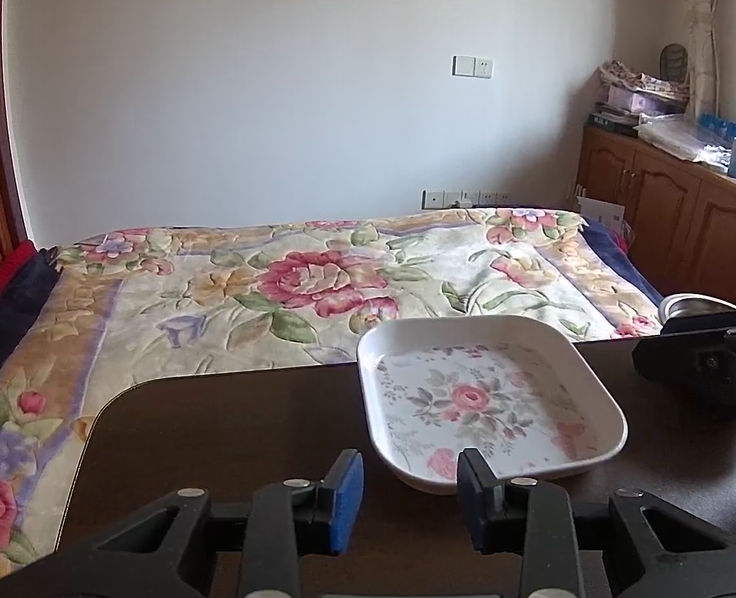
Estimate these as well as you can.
I'm trying to figure out if the floral square plate at [490, 400] or pixel [92, 289] is closer to the camera. Which?
(A) the floral square plate at [490, 400]
(B) pixel [92, 289]
(A) the floral square plate at [490, 400]
I'm trying to figure out if the dark table at [228, 419] or pixel [322, 110] is closer to the camera. Which?
(A) pixel [322, 110]
(B) the dark table at [228, 419]
(B) the dark table at [228, 419]
I'm trying to figure out if pixel [111, 280] or pixel [525, 266] is closer to the camera. Which?
(A) pixel [111, 280]
(B) pixel [525, 266]
(A) pixel [111, 280]
I'm trying to figure out if pixel [549, 177] or pixel [328, 276] is closer to the camera. Which?
(A) pixel [549, 177]
(B) pixel [328, 276]
(B) pixel [328, 276]
dist pixel [322, 110] to the floral square plate at [490, 400]?
(A) 176.1 centimeters
(B) 123.0 centimeters
(C) 85.9 centimeters
(A) 176.1 centimeters
distance from camera to pixel [552, 76]?
(A) 188.3 centimeters
(B) 363.7 centimeters
(A) 188.3 centimeters
